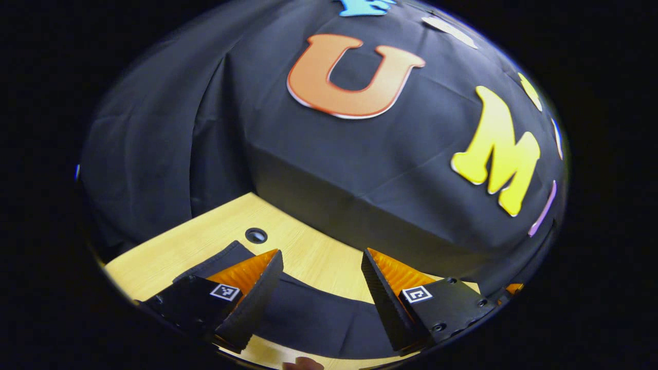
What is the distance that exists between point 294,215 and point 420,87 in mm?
511

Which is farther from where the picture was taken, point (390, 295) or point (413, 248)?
point (413, 248)

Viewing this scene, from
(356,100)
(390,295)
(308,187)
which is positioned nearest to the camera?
(390,295)

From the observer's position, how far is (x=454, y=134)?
0.270 meters

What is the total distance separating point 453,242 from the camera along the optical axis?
0.328m

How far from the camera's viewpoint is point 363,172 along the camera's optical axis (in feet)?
1.145

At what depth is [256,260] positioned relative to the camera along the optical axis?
114 millimetres

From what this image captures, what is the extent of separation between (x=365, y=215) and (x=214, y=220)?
1.207 ft

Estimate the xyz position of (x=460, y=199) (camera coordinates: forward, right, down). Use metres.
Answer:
(0.295, 0.313, 0.029)

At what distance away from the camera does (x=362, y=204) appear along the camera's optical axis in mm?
370

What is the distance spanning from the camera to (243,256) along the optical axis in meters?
0.263

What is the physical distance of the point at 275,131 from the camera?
376mm

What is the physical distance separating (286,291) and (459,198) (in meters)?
0.427

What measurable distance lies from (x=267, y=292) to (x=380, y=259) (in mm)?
92

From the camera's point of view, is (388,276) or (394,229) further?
(394,229)

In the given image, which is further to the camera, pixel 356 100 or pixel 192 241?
pixel 356 100

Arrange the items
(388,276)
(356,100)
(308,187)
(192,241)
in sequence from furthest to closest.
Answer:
1. (308,187)
2. (356,100)
3. (192,241)
4. (388,276)

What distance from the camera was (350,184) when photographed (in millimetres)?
363

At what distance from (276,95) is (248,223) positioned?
1.243 ft

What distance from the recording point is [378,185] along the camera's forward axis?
1.139 ft

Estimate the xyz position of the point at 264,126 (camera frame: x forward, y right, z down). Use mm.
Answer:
(377, -158, -182)

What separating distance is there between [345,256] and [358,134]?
34.3cm

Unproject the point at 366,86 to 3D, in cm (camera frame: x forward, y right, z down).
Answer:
(29.9, 9.2, -26.2)
